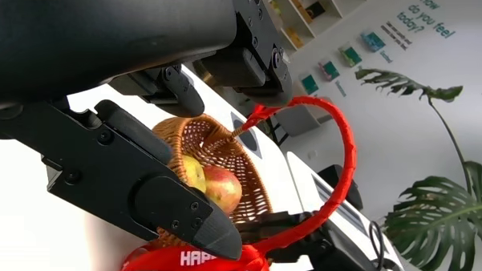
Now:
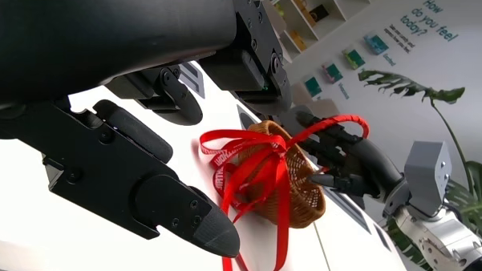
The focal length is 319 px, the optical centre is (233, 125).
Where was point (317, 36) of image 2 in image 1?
[314, 33]
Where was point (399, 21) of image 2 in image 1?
[396, 17]
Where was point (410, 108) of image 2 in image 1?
[407, 107]
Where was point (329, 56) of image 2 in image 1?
[325, 53]
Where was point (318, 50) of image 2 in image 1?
[315, 47]
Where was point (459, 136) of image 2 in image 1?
[457, 134]
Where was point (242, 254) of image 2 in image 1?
out of view
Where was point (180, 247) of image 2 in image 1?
out of view
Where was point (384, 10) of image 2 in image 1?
[381, 7]
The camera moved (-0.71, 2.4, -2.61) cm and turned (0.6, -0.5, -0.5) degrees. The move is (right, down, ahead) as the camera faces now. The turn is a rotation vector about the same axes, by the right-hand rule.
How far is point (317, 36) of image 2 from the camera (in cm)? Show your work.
Match in image 1: (314, 33)
Lens distortion: small
Without the rotation = (314, 33) rotated by (-0.6, 0.5, 0.5) degrees = (318, 37)
Disparity in x = 318 - 317 = 1 px, too small to triangulate
Depth ≈ 406.8 cm
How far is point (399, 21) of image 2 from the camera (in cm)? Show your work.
Match in image 1: (396, 17)
Lens distortion: small
Without the rotation = (396, 17) rotated by (-0.6, 0.5, 0.5) degrees = (400, 22)
Disparity in x = 400 - 399 = 1 px, too small to triangulate
Depth ≈ 341.0 cm
